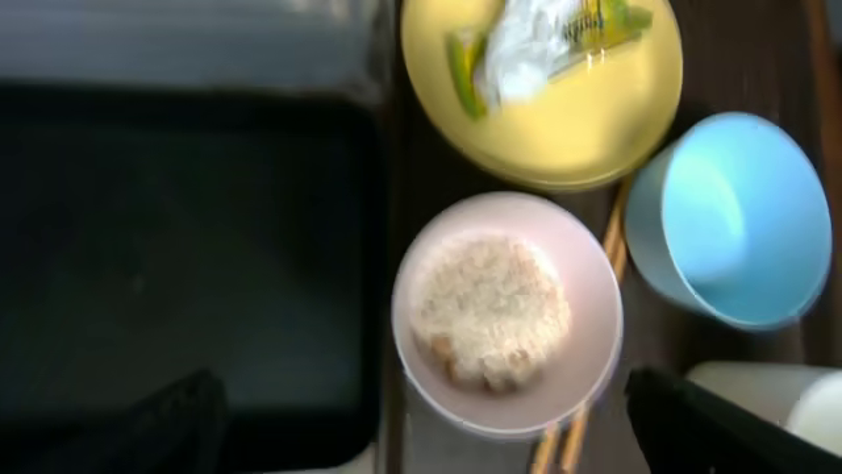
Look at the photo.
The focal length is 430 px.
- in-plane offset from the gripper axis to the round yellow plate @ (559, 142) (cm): 8.8 right, 0.5 up
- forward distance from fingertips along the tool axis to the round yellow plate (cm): 20.7
